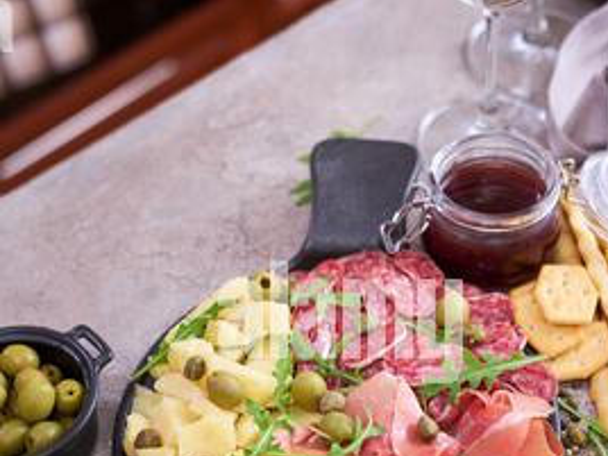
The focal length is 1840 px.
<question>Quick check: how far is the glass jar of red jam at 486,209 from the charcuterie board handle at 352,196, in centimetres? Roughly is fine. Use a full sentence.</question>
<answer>The Euclidean distance from the glass jar of red jam at 486,209 to the charcuterie board handle at 352,196 measures 8 cm.</answer>
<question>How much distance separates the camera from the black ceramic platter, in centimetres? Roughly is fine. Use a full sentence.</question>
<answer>From the viewpoint of this photo, the black ceramic platter is 104 cm away.</answer>
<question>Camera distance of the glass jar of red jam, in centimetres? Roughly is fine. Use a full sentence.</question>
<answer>The distance from the camera to the glass jar of red jam is 102 cm.</answer>
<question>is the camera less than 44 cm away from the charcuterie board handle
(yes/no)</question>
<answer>no</answer>
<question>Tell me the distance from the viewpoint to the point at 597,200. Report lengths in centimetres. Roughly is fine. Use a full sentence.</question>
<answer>In camera coordinates, the point at 597,200 has a depth of 103 cm.</answer>
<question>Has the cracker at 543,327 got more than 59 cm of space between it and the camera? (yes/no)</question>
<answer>yes</answer>
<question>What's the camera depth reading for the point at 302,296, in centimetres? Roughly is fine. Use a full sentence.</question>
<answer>Relative to the camera, the point at 302,296 sits at a depth of 99 cm.</answer>
